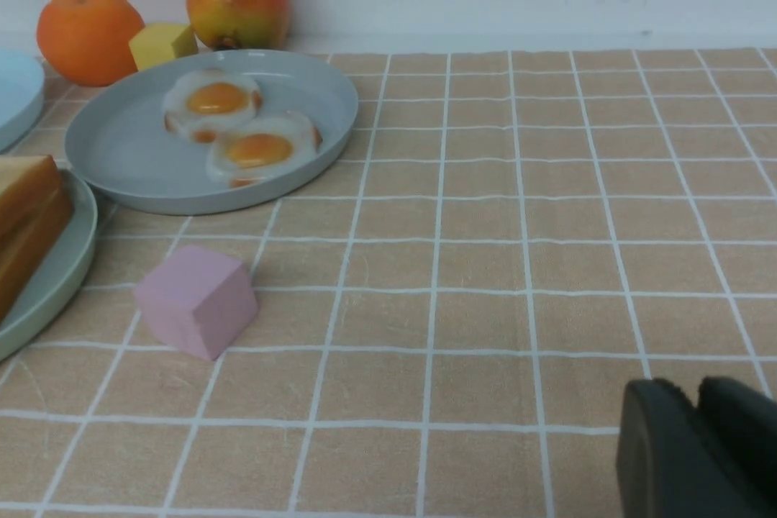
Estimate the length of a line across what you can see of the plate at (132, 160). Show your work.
Actual size: about 18.2 cm
Opposite edges: (64, 150), (356, 115)
Apparent size = sqrt((356 - 64)^2 + (150 - 115)^2) = 294 px
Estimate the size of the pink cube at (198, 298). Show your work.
Actual size: about 5.3 cm
Opposite edges: (158, 339), (238, 260)
Apparent size = sqrt((238 - 158)^2 + (339 - 260)^2) = 112 px
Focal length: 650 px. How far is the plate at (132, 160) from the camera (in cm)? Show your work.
Distance = focal length * actual size / apparent size = 650 * 18.2 / 294 = 40.2 cm
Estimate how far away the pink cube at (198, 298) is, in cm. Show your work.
Distance = focal length * actual size / apparent size = 650 * 5.3 / 112 = 30.8 cm
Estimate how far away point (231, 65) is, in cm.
49.1
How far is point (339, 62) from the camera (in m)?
0.523
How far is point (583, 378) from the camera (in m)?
0.281
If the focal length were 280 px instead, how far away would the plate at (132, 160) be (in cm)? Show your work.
Distance = focal length * actual size / apparent size = 280 * 18.2 / 294 = 17.3 cm
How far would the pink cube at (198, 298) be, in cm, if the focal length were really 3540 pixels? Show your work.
Distance = focal length * actual size / apparent size = 3540 * 5.3 / 112 = 167.5 cm
